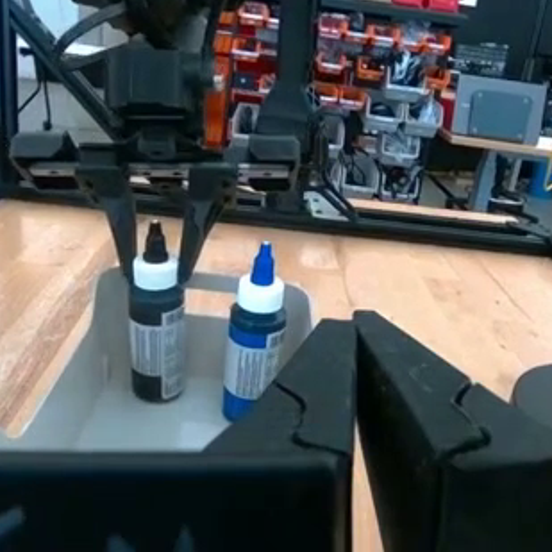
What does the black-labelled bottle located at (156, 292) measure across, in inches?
It's about 1.3 inches across.
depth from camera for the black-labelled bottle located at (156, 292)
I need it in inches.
13.8 inches or so.
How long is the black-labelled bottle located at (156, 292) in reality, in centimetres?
Approximately 11.6 centimetres.
